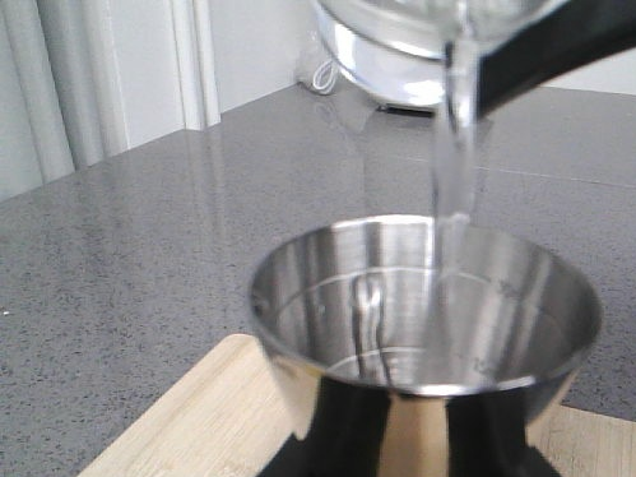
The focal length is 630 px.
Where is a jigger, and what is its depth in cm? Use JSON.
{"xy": [417, 369], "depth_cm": 10.9}
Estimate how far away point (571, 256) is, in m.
0.556
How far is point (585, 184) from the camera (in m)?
0.737
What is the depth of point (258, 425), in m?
0.313
